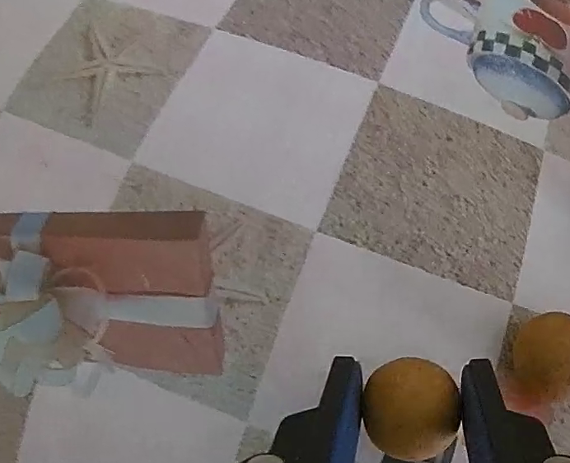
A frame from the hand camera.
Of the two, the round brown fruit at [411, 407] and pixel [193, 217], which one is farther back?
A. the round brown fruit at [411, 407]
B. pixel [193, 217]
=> B
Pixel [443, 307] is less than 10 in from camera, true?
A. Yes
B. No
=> A
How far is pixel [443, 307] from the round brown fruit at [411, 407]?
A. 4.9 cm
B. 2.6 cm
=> A
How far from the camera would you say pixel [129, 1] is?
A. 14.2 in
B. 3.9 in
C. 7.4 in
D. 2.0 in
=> C
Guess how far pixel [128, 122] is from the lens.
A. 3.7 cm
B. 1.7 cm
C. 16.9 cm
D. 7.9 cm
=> C
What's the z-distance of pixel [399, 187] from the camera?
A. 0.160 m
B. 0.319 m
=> A
